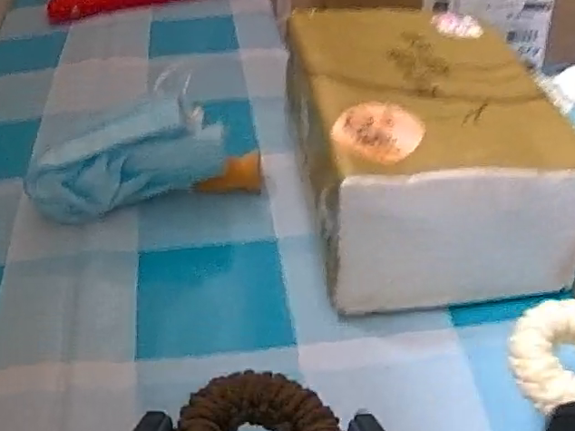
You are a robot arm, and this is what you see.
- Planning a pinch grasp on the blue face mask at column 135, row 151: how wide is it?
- 41 millimeters
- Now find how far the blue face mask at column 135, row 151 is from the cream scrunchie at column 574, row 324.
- 174 millimeters
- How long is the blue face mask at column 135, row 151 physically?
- 80 millimeters
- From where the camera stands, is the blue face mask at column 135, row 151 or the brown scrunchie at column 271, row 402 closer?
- the brown scrunchie
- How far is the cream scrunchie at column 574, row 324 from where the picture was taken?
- 179 millimeters
